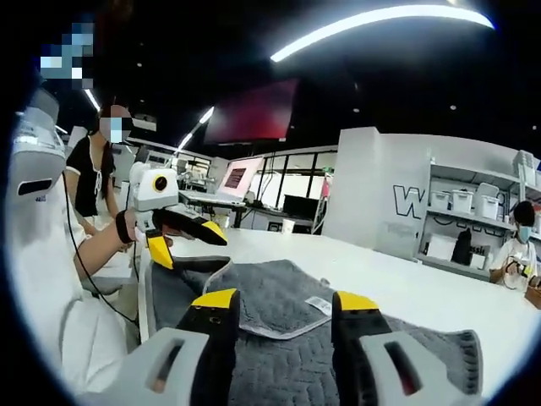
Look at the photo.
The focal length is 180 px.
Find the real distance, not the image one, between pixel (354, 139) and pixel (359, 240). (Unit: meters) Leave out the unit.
1.74
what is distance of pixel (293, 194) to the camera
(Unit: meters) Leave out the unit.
4.63
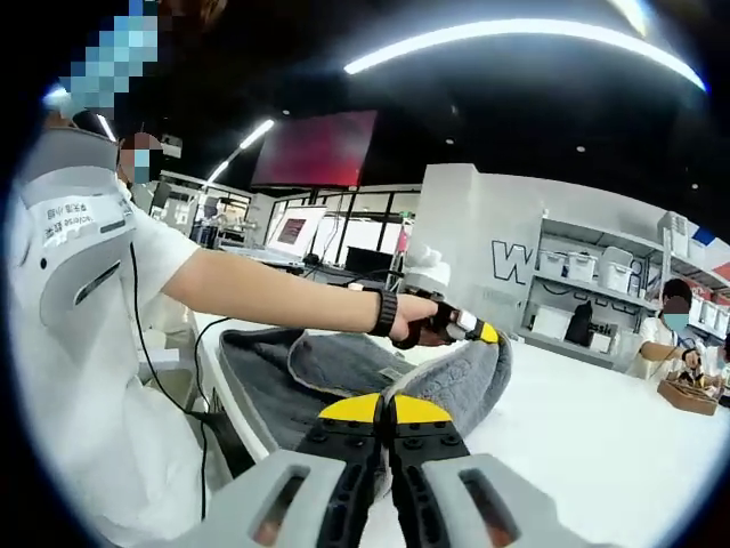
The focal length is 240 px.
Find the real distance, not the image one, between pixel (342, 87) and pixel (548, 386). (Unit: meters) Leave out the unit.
2.95
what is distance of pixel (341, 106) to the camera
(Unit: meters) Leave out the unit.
2.29
